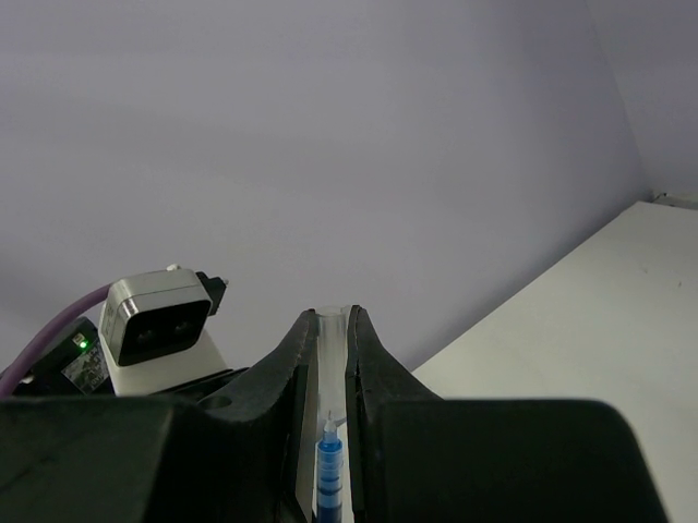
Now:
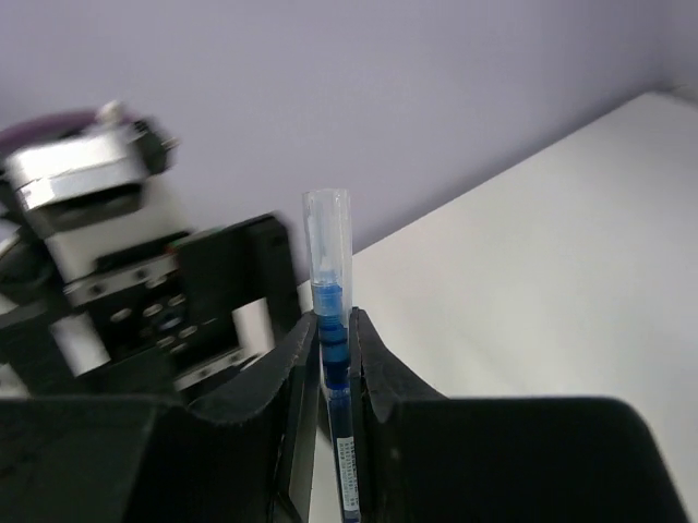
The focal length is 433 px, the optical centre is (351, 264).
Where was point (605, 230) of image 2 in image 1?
[636, 341]
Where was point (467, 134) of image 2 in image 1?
[469, 264]
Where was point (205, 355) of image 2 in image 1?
moved
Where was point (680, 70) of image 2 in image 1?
[654, 184]
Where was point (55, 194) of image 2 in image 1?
moved
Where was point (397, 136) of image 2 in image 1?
[402, 275]
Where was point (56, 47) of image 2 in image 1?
[76, 230]
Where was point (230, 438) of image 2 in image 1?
on the gripper
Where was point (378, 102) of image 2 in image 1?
[379, 245]
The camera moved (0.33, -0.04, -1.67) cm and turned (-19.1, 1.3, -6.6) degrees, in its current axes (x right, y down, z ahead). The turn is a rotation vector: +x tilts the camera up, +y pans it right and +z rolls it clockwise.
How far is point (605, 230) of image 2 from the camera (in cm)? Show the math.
In image 1: (636, 341)
Lens distortion: small
With the camera's turn undone = (636, 341) rotated by (19.1, -1.3, 6.6) degrees = (616, 227)
Disparity in x = 616 − 605 = 11 px
Pixels from centre = 616 − 351 = 265 px
Depth = (focal length × move right − pixels from centre × move ahead) / disparity = (433 × 0.33 − 265 × (-1.67)) / 11 = (142.89 − (-442.55)) / 11 = 585.44 / 11 = 53.2 cm
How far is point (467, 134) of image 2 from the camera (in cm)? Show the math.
In image 1: (469, 264)
Lens distortion: small
With the camera's turn undone = (469, 264) rotated by (19.1, -1.3, 6.6) degrees = (472, 129)
Disparity in x = 472 − 467 = 5 px, too small to triangulate
Depth by eye ≈ 67.6 cm
